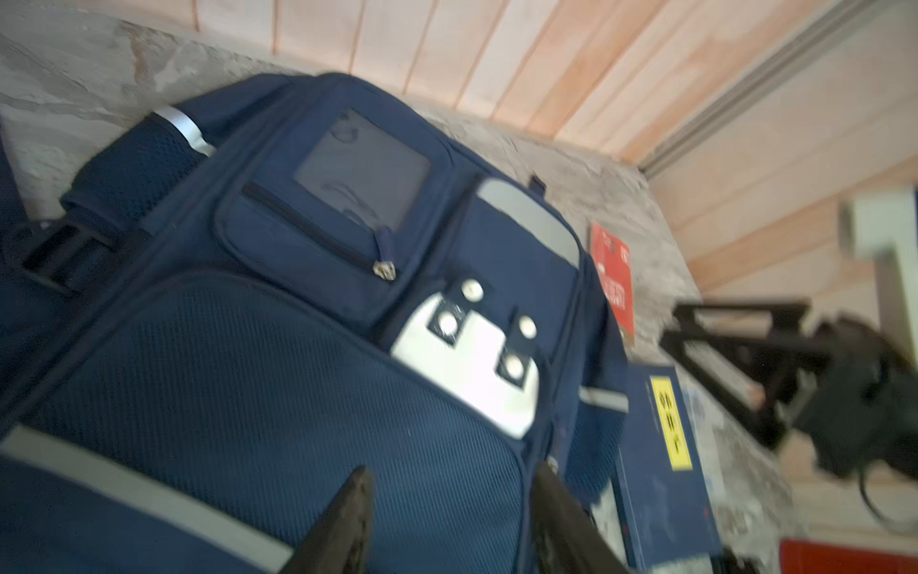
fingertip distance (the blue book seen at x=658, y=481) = 35.7 centimetres
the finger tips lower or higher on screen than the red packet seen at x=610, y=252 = lower
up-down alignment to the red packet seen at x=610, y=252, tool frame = down 6.9 centimetres
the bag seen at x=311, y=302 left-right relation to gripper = left
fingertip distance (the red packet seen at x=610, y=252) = 44.9 centimetres
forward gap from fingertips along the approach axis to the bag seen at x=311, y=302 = 11.0 centimetres
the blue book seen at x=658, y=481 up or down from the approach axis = down
